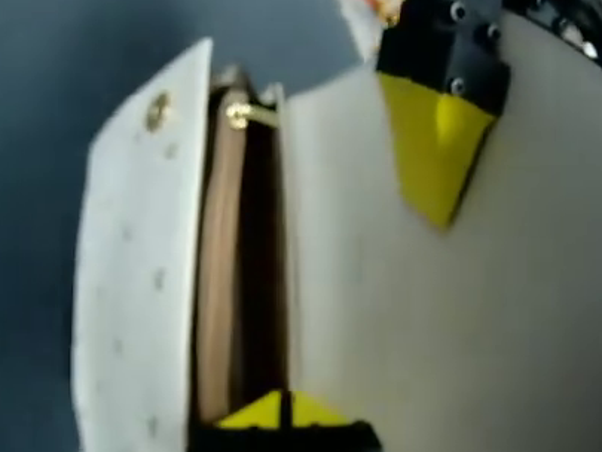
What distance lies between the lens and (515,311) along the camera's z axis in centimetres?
6.3

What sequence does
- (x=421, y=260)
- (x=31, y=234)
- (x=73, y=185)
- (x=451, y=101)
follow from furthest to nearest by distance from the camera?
(x=73, y=185) → (x=31, y=234) → (x=421, y=260) → (x=451, y=101)

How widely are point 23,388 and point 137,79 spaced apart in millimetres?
260

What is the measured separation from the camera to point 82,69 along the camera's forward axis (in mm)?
200

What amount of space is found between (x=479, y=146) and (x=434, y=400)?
2.91 inches

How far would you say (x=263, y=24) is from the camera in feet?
1.196

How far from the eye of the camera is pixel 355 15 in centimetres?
233.7

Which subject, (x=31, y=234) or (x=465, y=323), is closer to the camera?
(x=465, y=323)

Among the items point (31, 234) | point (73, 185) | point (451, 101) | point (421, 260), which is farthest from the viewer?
point (73, 185)

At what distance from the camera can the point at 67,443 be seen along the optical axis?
0.129m

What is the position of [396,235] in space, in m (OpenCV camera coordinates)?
(0.030, 0.003, 0.098)

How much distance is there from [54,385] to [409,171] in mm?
228

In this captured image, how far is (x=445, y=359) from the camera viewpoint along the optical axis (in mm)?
79

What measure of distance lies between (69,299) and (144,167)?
11.7 centimetres

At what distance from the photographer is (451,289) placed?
0.080 m

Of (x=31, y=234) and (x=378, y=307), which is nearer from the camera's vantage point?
(x=378, y=307)

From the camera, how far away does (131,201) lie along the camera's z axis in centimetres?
12.5

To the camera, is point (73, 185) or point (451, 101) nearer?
point (451, 101)

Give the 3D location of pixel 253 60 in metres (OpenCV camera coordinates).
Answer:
(-0.052, -0.196, 0.332)

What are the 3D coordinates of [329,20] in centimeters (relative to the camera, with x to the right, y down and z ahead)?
(5.5, -37.5, 48.4)

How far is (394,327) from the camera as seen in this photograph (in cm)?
9.5

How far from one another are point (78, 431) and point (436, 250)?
231mm
